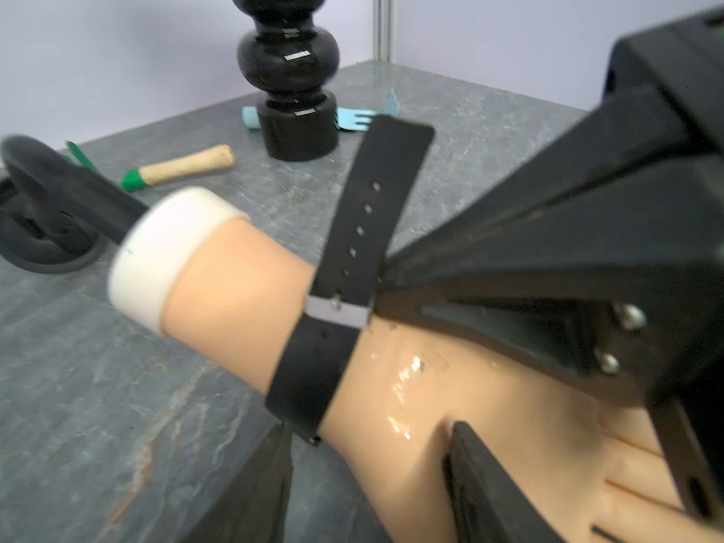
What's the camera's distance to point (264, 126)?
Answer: 34.0 cm
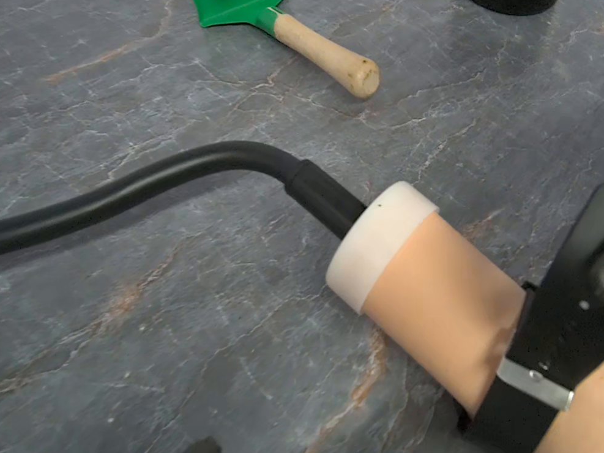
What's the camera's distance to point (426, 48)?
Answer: 29.5 cm
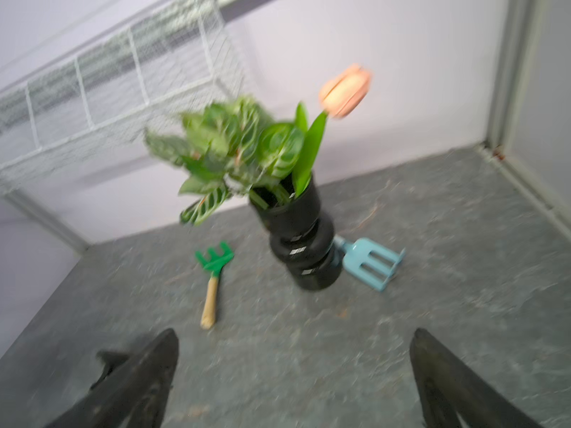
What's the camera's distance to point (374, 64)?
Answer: 43.3 cm
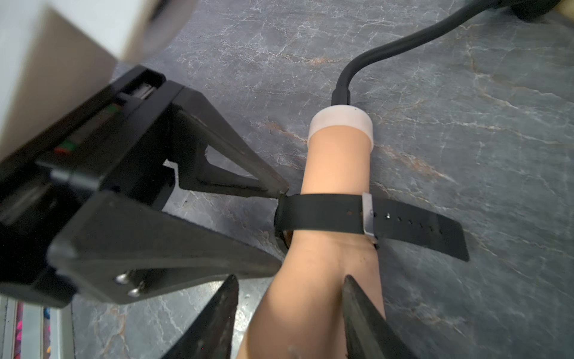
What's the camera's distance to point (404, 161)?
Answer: 15.8 cm
